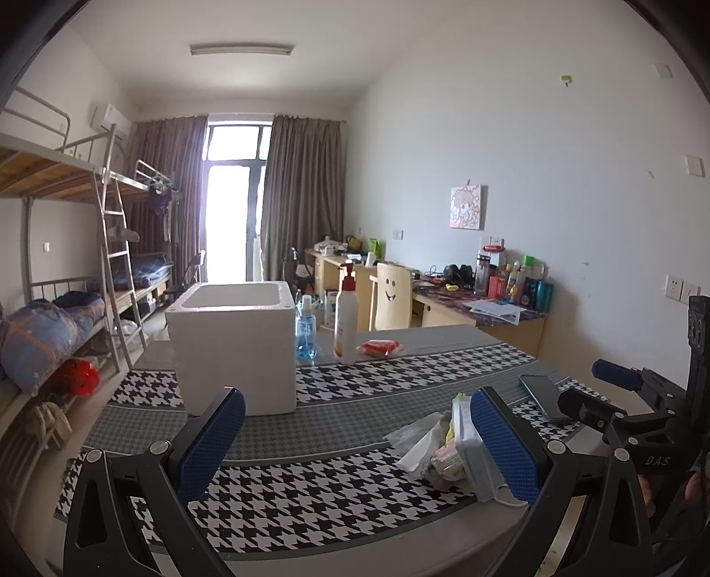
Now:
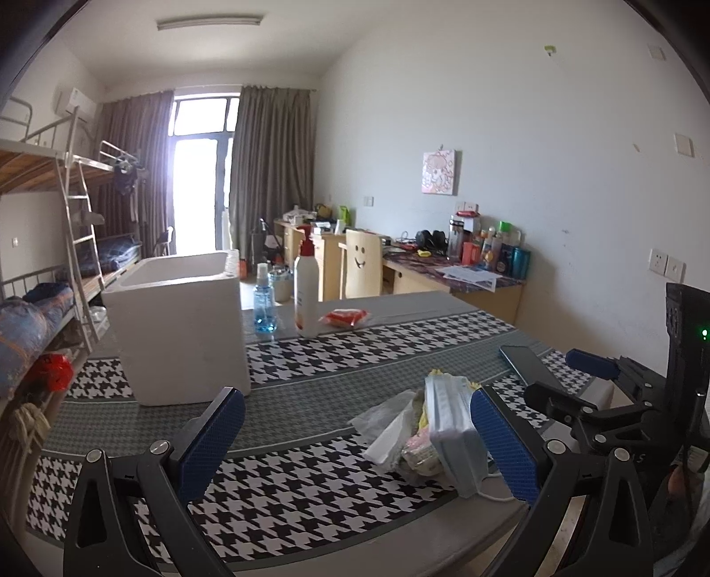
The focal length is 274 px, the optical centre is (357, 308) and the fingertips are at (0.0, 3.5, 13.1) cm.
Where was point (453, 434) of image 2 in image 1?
[474, 443]
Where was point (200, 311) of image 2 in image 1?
[259, 336]
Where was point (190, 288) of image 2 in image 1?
[249, 315]
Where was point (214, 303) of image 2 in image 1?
[272, 330]
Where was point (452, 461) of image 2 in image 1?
[473, 468]
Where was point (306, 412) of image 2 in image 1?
[346, 428]
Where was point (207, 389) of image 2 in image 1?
[256, 405]
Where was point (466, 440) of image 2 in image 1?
[486, 449]
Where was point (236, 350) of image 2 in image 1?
[288, 372]
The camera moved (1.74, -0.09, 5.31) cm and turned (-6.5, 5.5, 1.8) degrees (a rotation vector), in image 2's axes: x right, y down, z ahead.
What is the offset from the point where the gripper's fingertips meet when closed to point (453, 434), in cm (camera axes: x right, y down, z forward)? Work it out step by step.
In image 1: (474, 443)
Lens distortion: too large to triangulate
Estimated depth ≈ 19.1 cm
Right of the camera ≈ 7.6 cm
Down from the camera ≈ 10.0 cm
Offset = (right, down, depth) - fingertips = (7.6, 10.0, 19.1) - (0.0, 3.5, 13.1) = (7.6, 6.5, 6.0) cm
Between the fingers? no
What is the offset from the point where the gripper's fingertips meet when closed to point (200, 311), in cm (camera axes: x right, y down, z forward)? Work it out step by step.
In image 1: (259, 336)
Lens distortion: too large to triangulate
Estimated depth ≈ 26.3 cm
Right of the camera ≈ -17.0 cm
Down from the camera ≈ 0.3 cm
Offset = (right, down, depth) - fingertips = (-17.0, 0.3, 26.3) - (0.0, 3.5, 13.1) = (-17.0, -3.2, 13.2) cm
Between the fingers? no
